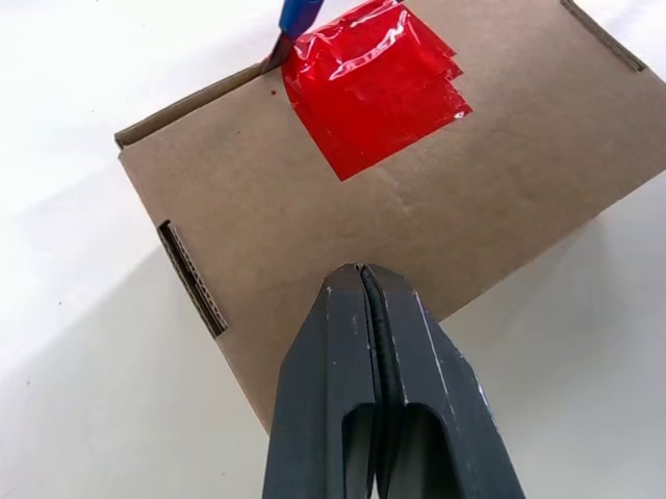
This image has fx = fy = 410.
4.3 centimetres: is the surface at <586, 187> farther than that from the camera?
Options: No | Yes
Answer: Yes
